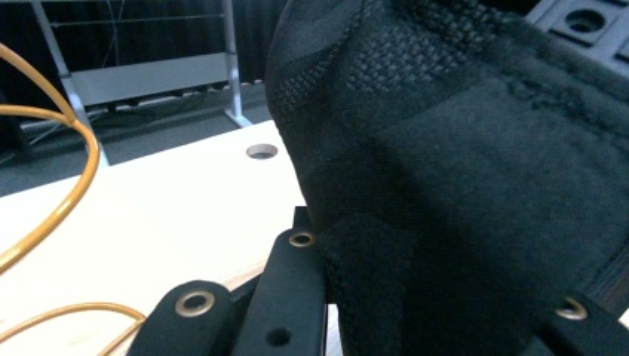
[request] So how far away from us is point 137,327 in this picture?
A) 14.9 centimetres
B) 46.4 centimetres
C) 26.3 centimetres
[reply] C) 26.3 centimetres
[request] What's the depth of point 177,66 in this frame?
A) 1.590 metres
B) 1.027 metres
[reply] A) 1.590 metres
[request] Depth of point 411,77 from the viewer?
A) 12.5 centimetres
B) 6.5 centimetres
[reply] B) 6.5 centimetres
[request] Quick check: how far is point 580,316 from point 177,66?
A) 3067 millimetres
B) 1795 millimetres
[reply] B) 1795 millimetres
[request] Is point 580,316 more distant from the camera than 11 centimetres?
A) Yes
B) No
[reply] B) No
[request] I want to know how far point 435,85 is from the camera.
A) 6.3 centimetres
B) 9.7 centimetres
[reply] A) 6.3 centimetres
